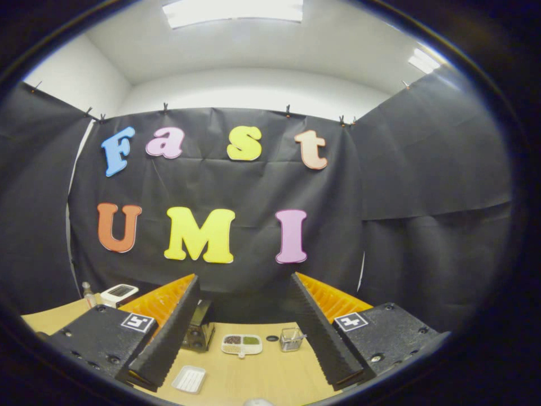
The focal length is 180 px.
Depth estimate for the point at (380, 150), please. Tell me briefly.
Answer: I'd say 34.2 inches.
What depth would a depth sensor at the camera report for the point at (106, 181)? Tell me briefly.
Answer: I'd estimate 29.4 inches.
Does the camera see the point at (300, 124) at a greater distance than the point at (222, 263)? (Y/N)
Answer: Y
